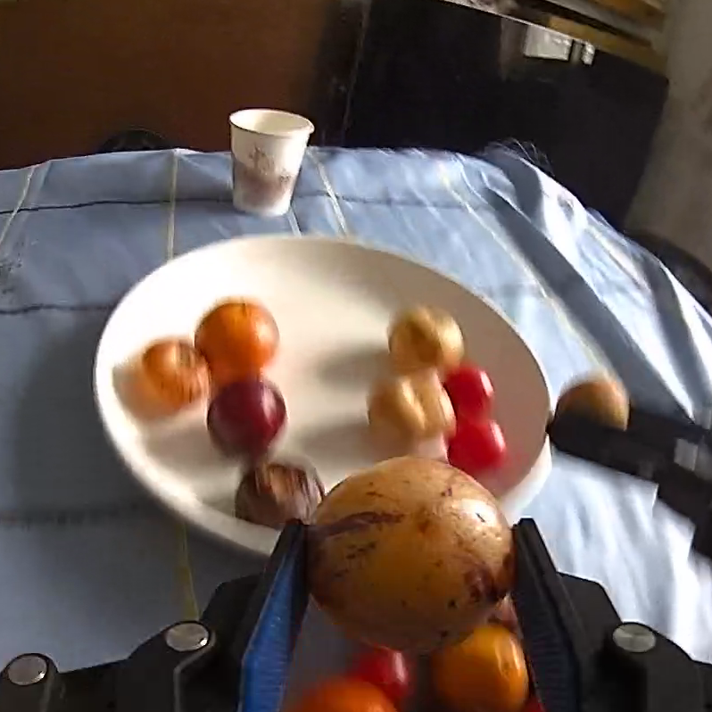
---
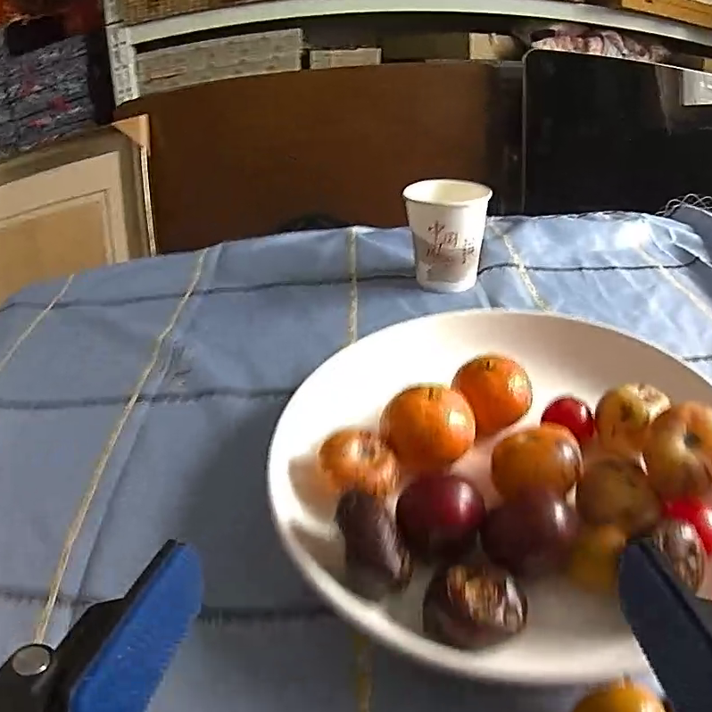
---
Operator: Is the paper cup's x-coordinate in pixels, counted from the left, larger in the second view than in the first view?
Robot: yes
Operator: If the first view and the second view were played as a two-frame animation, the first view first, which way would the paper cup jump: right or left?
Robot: right
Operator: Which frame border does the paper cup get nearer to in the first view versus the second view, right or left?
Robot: left
